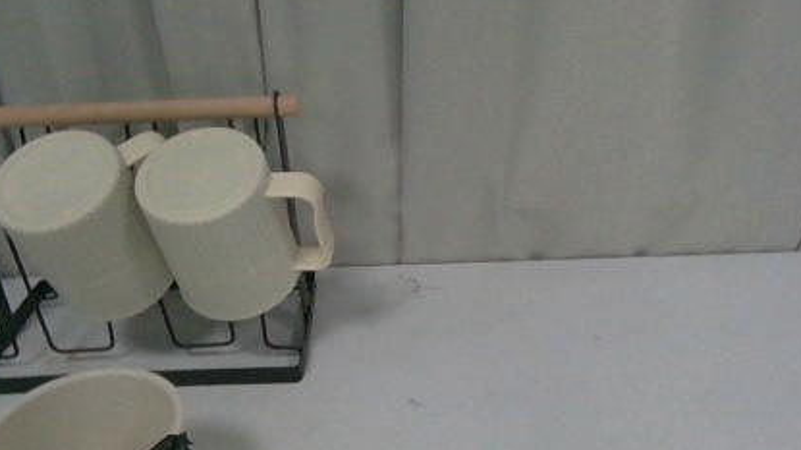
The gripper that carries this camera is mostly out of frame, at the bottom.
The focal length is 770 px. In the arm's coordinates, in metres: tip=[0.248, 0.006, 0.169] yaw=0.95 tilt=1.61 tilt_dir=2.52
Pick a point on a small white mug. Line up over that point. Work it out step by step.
Small white mug: at (60, 194)
Spot straight below the gripper: below the picture
Error right in the picture: about -0.208 m
Error up in the picture: about 0.318 m
Picture right, in the arm's axes = (cos(yaw), sin(yaw)) = (cos(0.95), sin(0.95)) = (0.582, 0.813)
Picture up, in the arm's axes = (-sin(yaw), cos(yaw)) = (-0.813, 0.582)
Move = error right * picture right + error up * picture up = -0.208 * (0.582, 0.813) + 0.318 * (-0.813, 0.582) = (-0.380, 0.016) m
Goal = tip + move = (0.248, 0.006) + (-0.380, 0.016) = (-0.132, 0.022) m
Distance to move = sqrt((-0.380)^2 + 0.016^2) = 0.380 m
Lined up before moving (within 0.02 m)? 0.380 >= 0.02, so no
